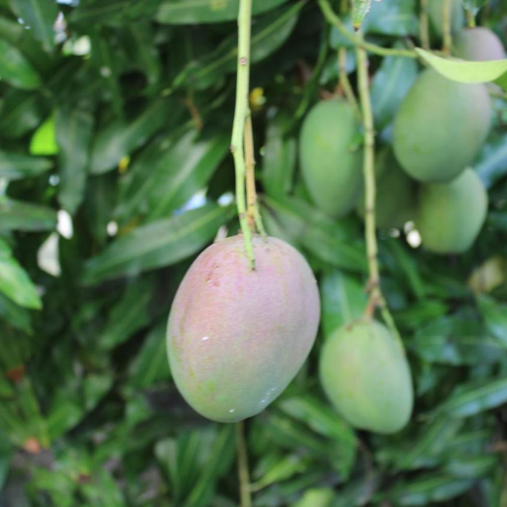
[INFO] width of the pink blushed mango seen at (241, 326) in scene (cm): 7.8
